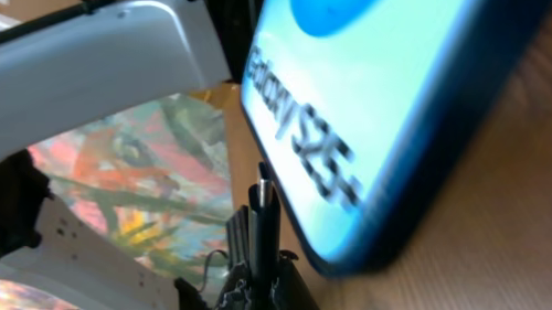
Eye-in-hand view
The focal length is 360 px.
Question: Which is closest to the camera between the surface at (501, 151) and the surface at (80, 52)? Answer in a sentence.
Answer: The surface at (80, 52) is closer.

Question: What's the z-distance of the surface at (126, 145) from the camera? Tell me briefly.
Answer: 941mm, roughly.

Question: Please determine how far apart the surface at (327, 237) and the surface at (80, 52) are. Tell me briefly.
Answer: Roughly 178mm in a straight line.

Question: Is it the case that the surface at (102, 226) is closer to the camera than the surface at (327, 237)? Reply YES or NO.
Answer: NO

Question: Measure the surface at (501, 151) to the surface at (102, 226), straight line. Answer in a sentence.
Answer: My estimate is 1194mm.

